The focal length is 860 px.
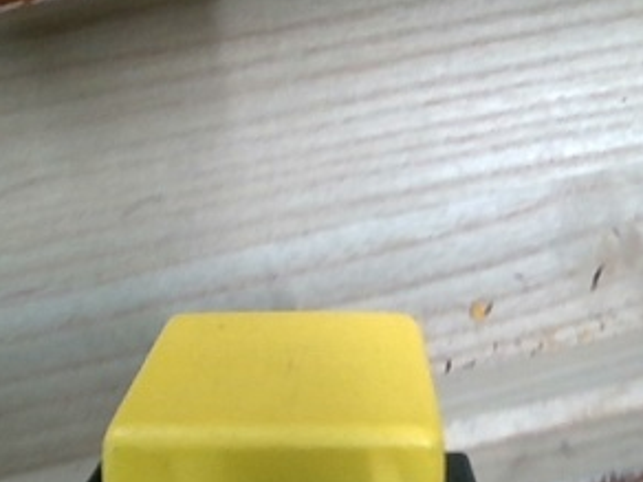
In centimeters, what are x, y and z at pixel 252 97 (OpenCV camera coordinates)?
(-2.1, -4.4, 26.3)

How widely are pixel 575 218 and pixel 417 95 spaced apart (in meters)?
0.07

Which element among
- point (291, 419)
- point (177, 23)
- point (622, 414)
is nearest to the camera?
point (291, 419)

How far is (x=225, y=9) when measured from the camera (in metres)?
0.26

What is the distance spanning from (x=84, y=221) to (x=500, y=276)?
13.3 centimetres

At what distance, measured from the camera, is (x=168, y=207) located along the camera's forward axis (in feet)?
0.88

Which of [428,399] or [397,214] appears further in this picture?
[397,214]

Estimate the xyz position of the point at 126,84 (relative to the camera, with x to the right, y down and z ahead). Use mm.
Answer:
(-60, -48, 261)

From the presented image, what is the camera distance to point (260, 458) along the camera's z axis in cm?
12.4

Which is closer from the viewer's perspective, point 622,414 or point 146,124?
point 622,414

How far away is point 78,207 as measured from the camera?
0.27 meters

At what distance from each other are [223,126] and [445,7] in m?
0.08

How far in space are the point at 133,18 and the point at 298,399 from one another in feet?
0.54

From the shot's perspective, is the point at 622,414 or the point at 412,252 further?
the point at 412,252

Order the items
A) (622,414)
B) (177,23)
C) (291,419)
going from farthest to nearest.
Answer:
(177,23) → (622,414) → (291,419)

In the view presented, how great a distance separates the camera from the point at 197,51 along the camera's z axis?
10.22 inches

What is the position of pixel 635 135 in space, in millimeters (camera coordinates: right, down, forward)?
(100, -34, 267)

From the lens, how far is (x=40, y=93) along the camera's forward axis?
0.26 meters

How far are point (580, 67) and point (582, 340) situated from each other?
8.9 centimetres

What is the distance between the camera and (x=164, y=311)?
272 millimetres

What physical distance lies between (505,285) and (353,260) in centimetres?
5.0

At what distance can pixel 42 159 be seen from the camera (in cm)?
26.4

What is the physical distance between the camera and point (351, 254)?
0.889ft
